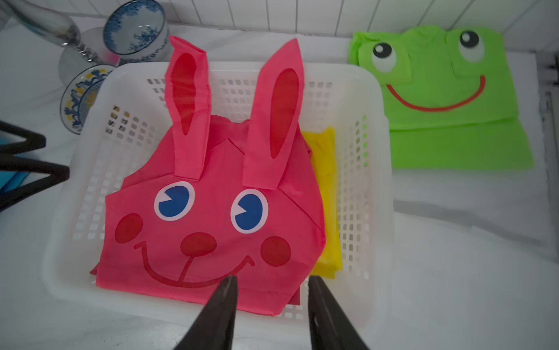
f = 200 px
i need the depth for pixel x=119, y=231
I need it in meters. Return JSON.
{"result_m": 0.24}
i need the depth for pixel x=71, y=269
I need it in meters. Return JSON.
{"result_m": 0.21}
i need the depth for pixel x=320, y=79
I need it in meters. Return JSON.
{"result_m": 0.24}
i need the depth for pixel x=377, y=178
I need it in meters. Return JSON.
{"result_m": 0.20}
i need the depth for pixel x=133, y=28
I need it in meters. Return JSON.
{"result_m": 0.36}
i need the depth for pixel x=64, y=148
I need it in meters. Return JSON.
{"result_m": 0.37}
